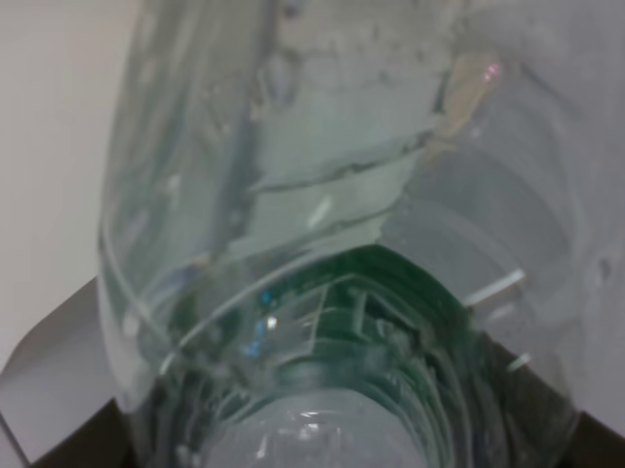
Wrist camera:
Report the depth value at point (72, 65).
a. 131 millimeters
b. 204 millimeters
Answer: b.
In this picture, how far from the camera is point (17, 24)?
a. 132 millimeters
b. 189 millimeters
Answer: b.
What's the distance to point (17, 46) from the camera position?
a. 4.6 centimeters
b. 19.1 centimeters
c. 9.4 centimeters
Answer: b.
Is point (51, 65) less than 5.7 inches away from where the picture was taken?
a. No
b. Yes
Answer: a.
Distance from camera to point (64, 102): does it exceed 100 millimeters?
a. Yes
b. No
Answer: a.
